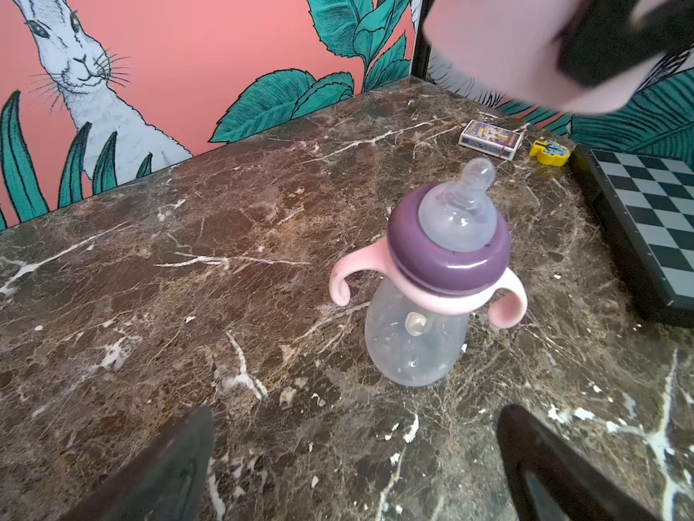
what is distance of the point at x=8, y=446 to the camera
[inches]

8.7

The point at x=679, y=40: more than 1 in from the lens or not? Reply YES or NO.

YES

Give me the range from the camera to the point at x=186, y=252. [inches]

13.2

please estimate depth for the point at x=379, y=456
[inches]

8.6

